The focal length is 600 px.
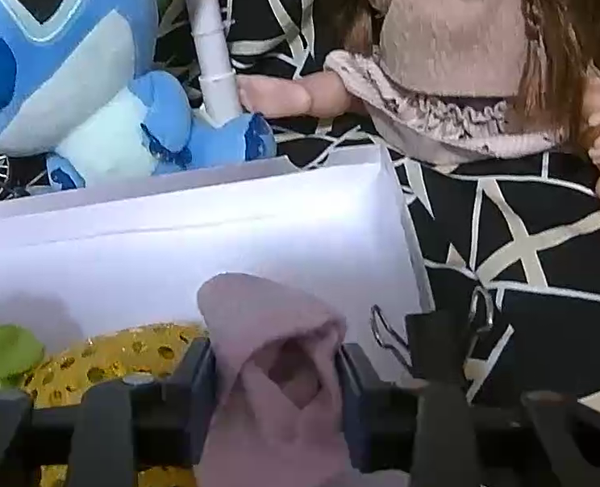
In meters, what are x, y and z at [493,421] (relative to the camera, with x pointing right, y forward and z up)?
(0.032, 0.093, -0.029)

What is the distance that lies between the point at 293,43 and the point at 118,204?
6.72 inches

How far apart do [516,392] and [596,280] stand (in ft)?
0.24

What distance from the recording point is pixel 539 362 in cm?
21.0

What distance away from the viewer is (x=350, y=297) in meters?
0.25

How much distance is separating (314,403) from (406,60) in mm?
231

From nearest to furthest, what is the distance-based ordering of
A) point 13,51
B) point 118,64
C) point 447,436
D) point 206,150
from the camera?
point 447,436
point 13,51
point 118,64
point 206,150

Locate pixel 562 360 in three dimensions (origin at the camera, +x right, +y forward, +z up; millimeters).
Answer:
(99, 208, -44)

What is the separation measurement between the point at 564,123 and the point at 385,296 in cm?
14.5

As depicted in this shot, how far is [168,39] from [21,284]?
19.1 centimetres

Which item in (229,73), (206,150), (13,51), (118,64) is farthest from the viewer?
(229,73)

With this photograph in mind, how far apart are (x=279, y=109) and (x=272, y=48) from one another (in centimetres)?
7.3

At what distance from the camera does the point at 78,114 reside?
0.29m

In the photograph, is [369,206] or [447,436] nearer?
[447,436]

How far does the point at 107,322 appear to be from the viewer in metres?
0.26

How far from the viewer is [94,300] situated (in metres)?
0.27

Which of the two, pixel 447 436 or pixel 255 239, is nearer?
pixel 447 436

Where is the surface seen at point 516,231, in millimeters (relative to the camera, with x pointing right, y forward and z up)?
(102, 271, 5)

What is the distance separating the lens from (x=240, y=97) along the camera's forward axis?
0.35 metres

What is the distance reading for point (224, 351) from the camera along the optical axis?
146 millimetres

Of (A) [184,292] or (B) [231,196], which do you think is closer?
(A) [184,292]

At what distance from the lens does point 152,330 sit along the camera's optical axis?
20.6cm

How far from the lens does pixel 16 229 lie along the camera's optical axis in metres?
0.31
